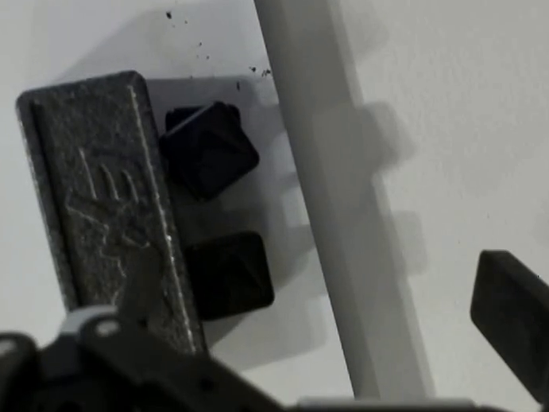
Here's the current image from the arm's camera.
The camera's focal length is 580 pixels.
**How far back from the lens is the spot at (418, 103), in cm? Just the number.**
31.6

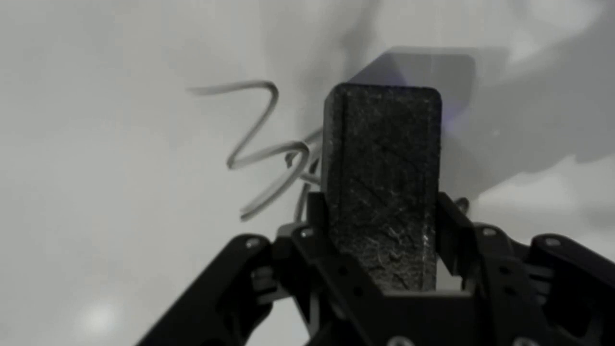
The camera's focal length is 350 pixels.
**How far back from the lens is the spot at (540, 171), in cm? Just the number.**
18.9

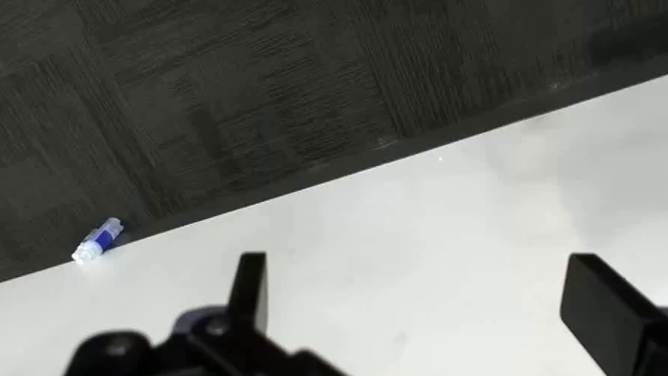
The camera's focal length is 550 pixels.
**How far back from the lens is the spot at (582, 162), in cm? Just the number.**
89.8

